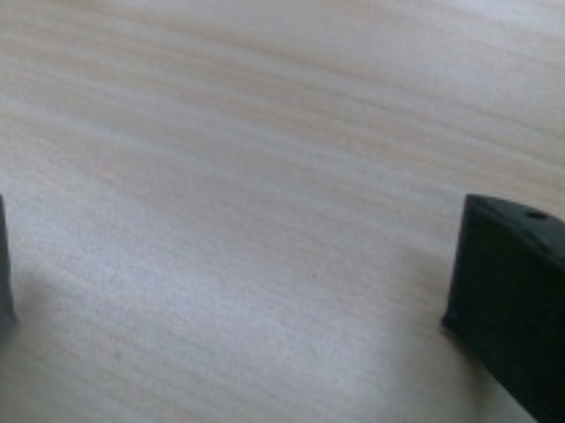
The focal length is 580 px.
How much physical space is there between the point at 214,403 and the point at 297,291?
0.085 feet

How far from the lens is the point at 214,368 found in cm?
10.4

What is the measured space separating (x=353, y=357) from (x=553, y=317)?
0.129 ft

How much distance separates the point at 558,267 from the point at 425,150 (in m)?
0.057

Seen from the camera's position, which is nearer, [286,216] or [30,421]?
[30,421]

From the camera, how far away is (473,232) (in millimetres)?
93

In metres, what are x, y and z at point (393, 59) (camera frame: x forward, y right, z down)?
(0.140, 0.025, -0.035)

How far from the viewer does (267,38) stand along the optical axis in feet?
0.453

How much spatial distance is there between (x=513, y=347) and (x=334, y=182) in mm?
50

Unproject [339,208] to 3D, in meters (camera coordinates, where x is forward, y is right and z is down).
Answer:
(0.122, 0.011, -0.001)

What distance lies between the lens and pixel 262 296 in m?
0.111

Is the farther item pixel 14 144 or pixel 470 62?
pixel 470 62

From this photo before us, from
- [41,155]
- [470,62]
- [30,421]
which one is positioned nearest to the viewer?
[30,421]

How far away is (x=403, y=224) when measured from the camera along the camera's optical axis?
0.122 metres

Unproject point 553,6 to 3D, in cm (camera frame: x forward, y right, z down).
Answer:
(15.3, 6.5, -5.0)

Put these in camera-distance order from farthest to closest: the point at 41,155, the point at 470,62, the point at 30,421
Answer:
the point at 470,62
the point at 41,155
the point at 30,421

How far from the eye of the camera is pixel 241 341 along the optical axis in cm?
10.7

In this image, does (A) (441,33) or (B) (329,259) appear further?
(A) (441,33)

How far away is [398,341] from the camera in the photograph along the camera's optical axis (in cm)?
11.2

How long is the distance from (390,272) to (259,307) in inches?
1.04

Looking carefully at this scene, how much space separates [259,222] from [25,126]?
2.17 inches

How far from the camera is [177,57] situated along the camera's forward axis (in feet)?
0.434

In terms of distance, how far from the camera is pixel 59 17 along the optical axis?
133 millimetres
